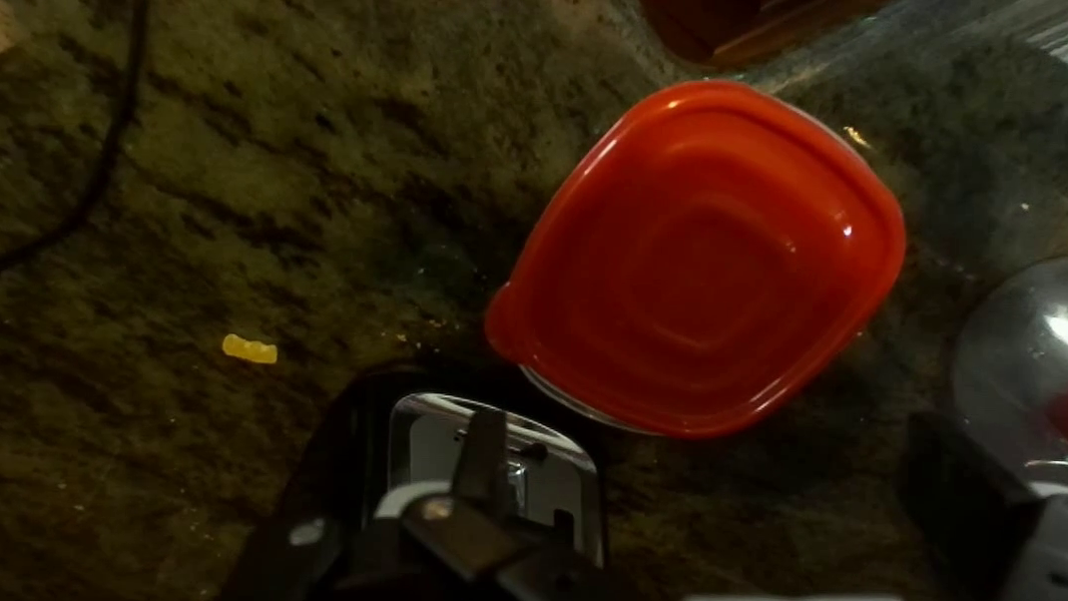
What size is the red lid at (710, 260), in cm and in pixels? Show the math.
True size ≈ 15.6 cm
Endpoints: (615, 418), (800, 113)
Apparent size = sqrt((800 - 615)^2 + (418 - 113)^2) = 357 px
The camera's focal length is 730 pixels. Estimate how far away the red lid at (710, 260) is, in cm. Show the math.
Distance = focal length * true size / apparent size = 730 * 15.6 / 357 = 31.9 cm
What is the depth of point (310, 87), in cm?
34.5
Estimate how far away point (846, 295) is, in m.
0.33
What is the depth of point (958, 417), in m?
0.52
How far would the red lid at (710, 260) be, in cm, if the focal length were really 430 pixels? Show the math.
Distance = focal length * true size / apparent size = 430 * 15.6 / 357 = 18.8 cm
